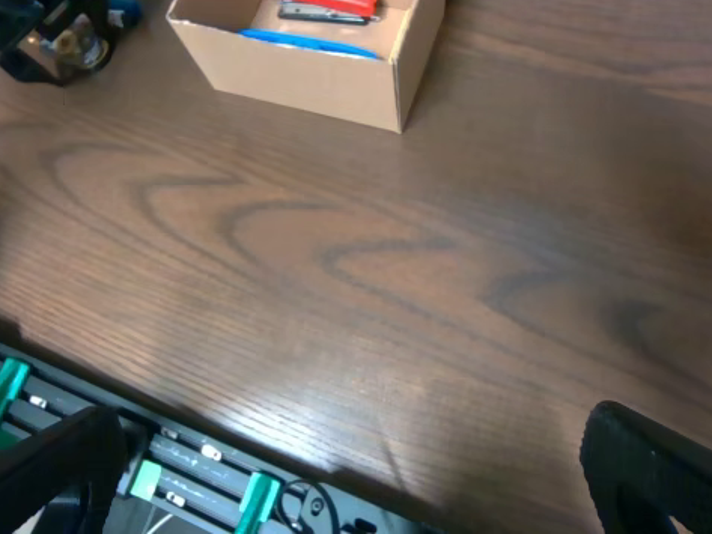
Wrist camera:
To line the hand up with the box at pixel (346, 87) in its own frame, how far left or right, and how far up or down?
Left: 0.3 centimetres and up: 3.5 centimetres.

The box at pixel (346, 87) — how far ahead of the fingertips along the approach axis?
34.0 centimetres.

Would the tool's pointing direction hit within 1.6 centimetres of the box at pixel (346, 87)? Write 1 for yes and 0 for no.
0

